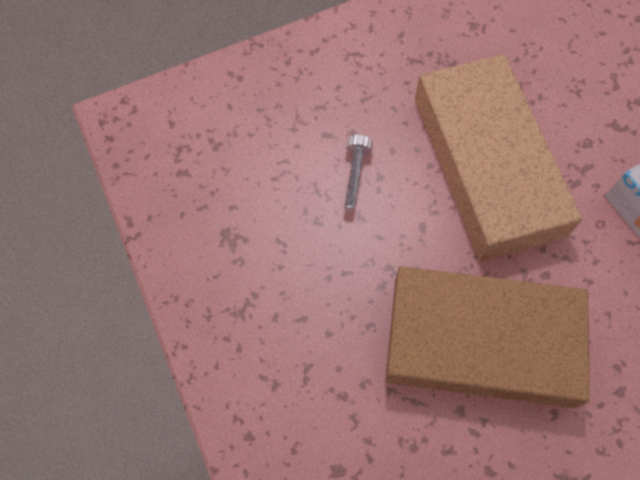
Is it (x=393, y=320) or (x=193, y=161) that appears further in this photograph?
(x=193, y=161)

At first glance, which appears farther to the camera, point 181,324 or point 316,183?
point 316,183

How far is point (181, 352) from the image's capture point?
0.33 metres

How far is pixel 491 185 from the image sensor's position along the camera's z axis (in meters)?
0.33

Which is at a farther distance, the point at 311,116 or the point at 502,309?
the point at 311,116

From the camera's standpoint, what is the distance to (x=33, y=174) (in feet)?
4.07

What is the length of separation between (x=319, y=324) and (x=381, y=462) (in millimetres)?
71

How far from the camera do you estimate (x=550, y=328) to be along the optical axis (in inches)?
12.10

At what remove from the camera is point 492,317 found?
1.017 ft

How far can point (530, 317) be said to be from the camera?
0.31 m

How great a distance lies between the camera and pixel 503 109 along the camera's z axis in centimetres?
35.0

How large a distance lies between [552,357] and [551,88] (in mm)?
164

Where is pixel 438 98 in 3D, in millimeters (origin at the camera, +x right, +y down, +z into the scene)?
(63, -75, 353)

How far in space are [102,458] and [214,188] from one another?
0.83 metres

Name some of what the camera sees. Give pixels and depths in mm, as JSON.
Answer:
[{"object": "box", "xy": [495, 158], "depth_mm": 339}]

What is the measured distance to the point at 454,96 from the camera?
353 millimetres

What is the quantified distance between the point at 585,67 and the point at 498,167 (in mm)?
104

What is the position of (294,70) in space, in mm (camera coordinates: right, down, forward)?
(-15, -99, 390)
